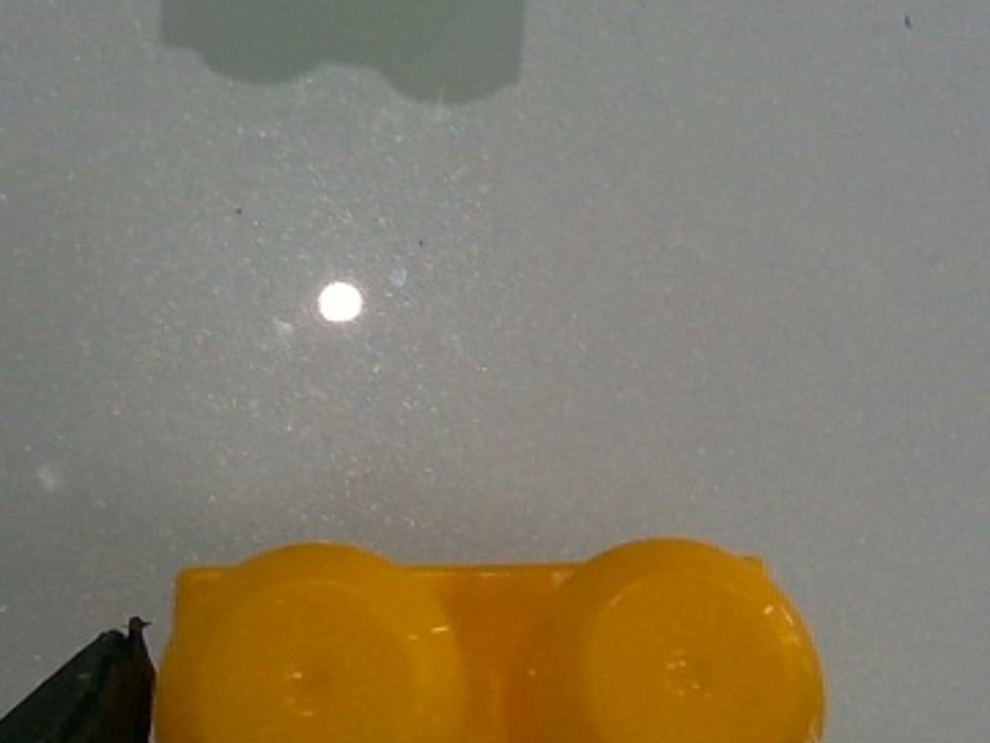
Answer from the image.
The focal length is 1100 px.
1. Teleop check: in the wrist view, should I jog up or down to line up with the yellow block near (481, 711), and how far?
Down by 0.6 cm.
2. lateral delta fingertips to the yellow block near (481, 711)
Left by 0.8 cm.
